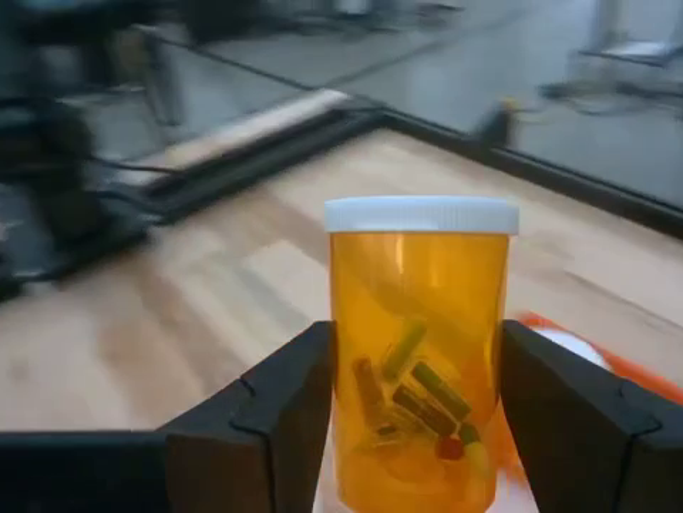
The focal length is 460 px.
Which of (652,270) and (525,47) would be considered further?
(525,47)

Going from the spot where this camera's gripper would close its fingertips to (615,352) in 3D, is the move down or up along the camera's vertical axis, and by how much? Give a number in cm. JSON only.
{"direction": "down", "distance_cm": 4.3}

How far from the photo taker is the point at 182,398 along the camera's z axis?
0.306 meters

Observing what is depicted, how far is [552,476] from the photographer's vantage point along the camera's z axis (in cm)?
7.5

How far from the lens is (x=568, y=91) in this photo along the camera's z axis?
2.455 metres

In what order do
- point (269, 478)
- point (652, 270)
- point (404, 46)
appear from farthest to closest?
point (404, 46) > point (652, 270) > point (269, 478)

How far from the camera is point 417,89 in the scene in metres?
2.844

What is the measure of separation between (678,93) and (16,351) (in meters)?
2.738

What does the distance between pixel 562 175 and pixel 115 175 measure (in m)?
0.459

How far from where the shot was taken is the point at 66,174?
1.304ft

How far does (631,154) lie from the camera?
205.8 centimetres

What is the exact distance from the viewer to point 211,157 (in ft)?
1.795

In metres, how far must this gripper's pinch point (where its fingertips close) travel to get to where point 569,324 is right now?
0.248

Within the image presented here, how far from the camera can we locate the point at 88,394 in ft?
1.046

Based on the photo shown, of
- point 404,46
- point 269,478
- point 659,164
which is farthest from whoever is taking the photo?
point 404,46

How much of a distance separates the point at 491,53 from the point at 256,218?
9.551ft

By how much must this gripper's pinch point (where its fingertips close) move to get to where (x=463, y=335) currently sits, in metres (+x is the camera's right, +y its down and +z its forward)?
(0.006, -0.004, -0.021)

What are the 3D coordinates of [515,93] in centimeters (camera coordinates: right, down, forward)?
(101.0, -94.2, 259.9)

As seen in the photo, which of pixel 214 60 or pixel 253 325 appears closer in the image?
pixel 253 325

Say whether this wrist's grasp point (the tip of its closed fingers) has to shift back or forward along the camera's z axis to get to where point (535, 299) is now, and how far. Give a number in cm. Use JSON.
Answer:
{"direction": "forward", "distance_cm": 22.4}

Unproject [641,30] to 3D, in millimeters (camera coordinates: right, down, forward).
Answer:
(1521, -1146, 2228)

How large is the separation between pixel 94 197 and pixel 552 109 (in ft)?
8.403

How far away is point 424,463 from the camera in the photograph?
87 mm

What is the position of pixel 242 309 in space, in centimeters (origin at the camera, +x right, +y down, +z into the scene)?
(-7.6, 4.2, 36.4)

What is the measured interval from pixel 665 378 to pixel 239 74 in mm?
3492

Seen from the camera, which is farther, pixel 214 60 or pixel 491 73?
pixel 214 60

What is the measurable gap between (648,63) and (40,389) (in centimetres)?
277.4
